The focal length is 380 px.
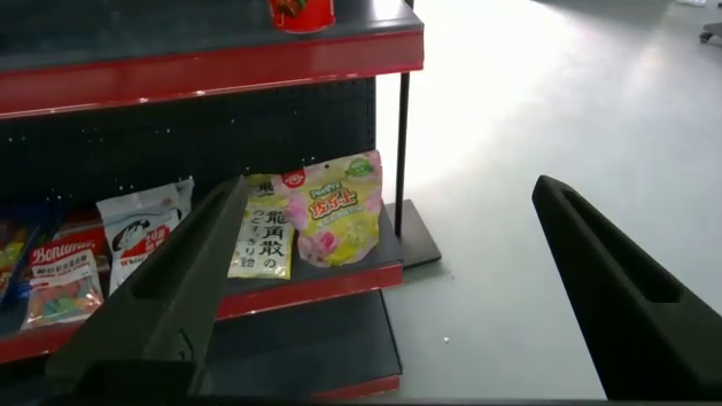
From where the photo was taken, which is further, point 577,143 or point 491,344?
point 577,143

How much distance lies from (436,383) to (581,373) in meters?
0.428

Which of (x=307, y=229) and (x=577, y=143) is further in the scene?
(x=577, y=143)

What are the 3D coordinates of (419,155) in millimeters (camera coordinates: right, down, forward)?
(272, -217, 1739)

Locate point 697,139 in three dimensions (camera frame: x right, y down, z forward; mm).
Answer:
(1630, -310, 1831)

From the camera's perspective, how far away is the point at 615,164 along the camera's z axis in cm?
171.4

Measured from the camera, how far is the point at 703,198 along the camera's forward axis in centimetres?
157.2

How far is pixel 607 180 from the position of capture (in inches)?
64.82

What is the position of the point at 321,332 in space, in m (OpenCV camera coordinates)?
(-0.103, 0.348, 1.014)

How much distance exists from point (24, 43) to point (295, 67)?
272 millimetres

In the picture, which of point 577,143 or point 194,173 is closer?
point 194,173

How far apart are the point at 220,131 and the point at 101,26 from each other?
0.361 metres

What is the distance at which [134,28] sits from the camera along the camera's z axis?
1.323 ft

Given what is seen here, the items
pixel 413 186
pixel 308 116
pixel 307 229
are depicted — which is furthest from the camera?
pixel 413 186

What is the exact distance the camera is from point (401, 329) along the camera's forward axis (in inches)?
46.69

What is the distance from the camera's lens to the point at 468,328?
1.191m

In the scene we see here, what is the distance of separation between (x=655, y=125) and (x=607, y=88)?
1.093ft

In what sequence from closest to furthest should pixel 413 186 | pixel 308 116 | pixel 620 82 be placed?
pixel 308 116, pixel 413 186, pixel 620 82

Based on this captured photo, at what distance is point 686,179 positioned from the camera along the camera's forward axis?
1.650 meters

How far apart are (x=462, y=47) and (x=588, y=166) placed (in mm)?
1142

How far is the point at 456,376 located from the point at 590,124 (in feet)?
4.889

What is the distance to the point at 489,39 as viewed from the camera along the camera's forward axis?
2.465m

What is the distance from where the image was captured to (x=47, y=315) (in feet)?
2.028
